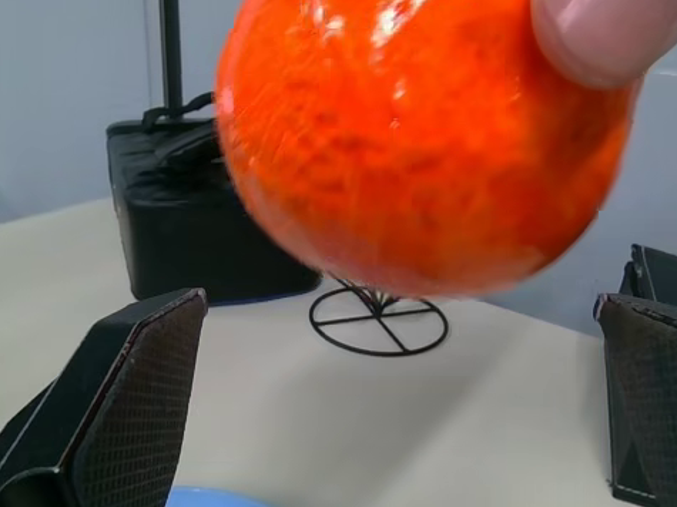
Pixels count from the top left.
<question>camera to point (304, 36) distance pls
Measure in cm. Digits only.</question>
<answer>9.2</answer>
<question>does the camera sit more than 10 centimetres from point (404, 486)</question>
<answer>Yes</answer>
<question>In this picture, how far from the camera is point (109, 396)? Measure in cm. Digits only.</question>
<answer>6.3</answer>
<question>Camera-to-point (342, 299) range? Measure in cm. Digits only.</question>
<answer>58.0</answer>
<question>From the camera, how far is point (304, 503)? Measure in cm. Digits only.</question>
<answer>32.0</answer>
